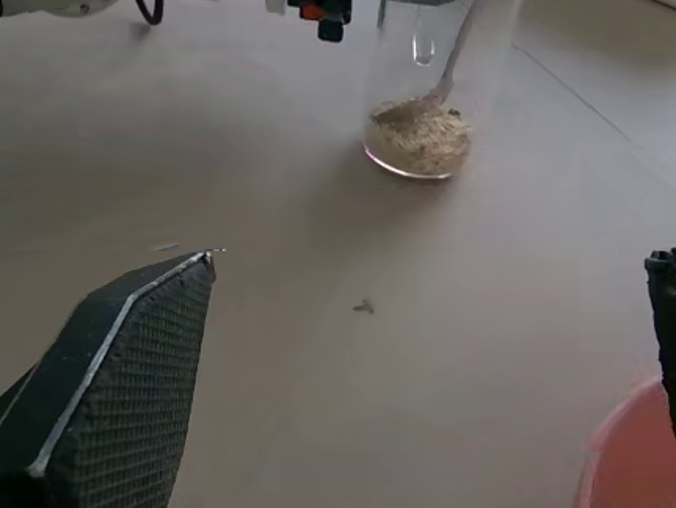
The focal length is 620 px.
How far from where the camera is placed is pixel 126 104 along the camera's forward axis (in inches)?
13.30

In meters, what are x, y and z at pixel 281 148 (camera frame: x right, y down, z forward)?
(-0.029, -0.054, 0.326)

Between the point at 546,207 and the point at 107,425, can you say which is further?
the point at 546,207

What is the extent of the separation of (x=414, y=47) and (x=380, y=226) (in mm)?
83

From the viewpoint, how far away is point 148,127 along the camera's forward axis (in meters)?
0.327

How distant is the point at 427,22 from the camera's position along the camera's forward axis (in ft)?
0.883

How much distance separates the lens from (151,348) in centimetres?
7.8

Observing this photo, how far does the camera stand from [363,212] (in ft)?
0.980

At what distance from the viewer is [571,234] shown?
0.300m

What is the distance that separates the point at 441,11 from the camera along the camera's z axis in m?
0.263

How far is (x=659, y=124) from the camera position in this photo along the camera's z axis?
37.4 cm

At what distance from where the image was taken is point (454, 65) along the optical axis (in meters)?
0.280

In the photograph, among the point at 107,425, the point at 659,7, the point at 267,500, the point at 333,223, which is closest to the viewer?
the point at 107,425

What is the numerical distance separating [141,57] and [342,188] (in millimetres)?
153

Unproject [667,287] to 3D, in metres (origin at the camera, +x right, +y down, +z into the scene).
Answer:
(0.049, 0.005, 0.090)

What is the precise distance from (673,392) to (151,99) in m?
0.312

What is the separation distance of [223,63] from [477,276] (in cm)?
20.0

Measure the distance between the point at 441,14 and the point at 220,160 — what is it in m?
0.128

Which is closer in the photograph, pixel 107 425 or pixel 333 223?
pixel 107 425

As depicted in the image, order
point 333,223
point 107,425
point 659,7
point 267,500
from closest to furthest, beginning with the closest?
1. point 107,425
2. point 267,500
3. point 333,223
4. point 659,7

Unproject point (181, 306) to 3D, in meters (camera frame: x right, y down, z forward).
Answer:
(-0.022, 0.007, 0.089)

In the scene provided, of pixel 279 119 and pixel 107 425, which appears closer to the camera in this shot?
pixel 107 425

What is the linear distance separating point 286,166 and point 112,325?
0.250 m
